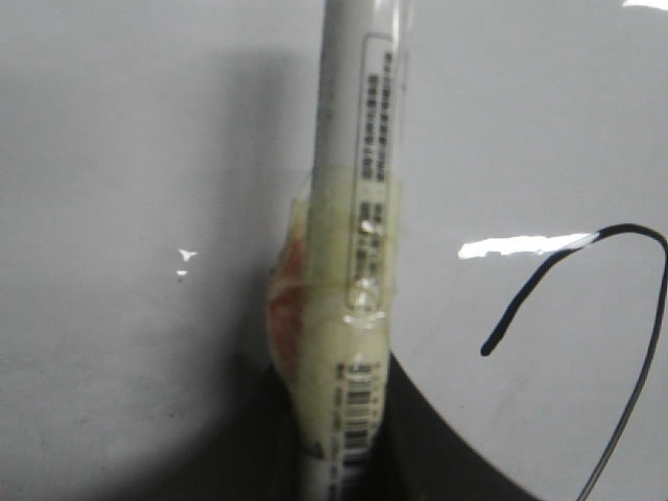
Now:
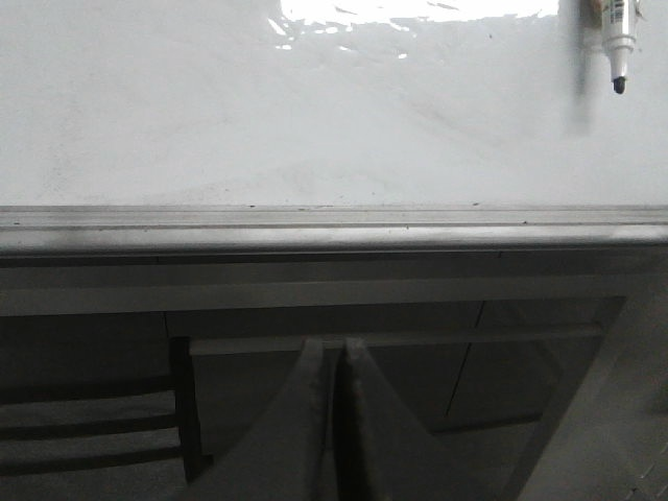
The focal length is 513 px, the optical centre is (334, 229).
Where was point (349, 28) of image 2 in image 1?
out of view
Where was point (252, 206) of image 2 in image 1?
out of view
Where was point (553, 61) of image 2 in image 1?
out of view
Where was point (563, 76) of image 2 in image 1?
out of view
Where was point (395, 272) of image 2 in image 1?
out of view
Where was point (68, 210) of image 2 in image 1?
out of view
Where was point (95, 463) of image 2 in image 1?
out of view
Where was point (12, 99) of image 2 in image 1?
out of view
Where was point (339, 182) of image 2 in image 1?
out of view
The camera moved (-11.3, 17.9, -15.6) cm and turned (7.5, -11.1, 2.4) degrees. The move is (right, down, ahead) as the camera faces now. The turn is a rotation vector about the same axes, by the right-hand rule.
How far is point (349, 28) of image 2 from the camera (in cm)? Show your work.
Same point in image 1: out of view, so can't triangulate
Depth by eye ≈ 25.5 cm
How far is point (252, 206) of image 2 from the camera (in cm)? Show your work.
Same point in image 1: out of view, so can't triangulate
Depth by eye ≈ 24.3 cm
